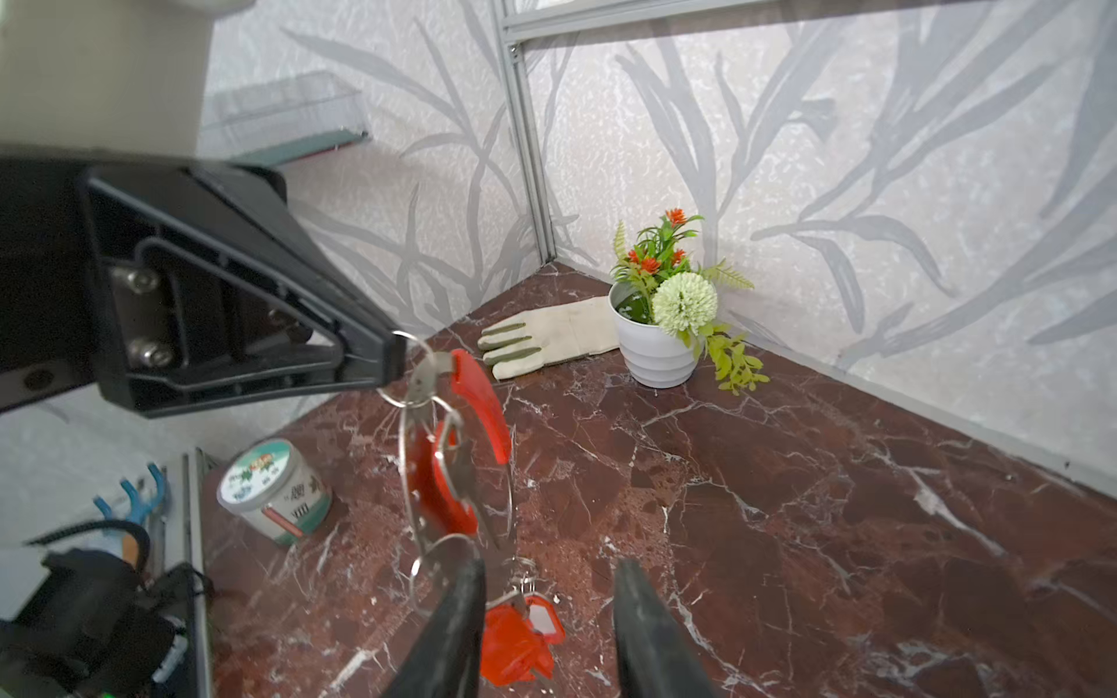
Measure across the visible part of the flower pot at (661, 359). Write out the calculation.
Actual span ~ 13.3 cm
Opposite edges: (613, 313), (682, 383)
Span in the image = sqrt((682 - 613)**2 + (383 - 313)**2) = 98 px
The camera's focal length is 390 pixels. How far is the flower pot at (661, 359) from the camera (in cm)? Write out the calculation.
Distance from the camera = focal length * actual span / span in the image = 390 * 13.3 / 98 = 52.9 cm
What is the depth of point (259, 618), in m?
0.414
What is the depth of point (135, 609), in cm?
36.9
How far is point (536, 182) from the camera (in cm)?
81.6
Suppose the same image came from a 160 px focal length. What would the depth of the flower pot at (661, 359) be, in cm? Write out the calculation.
Distance from the camera = focal length * actual span / span in the image = 160 * 13.3 / 98 = 21.7 cm
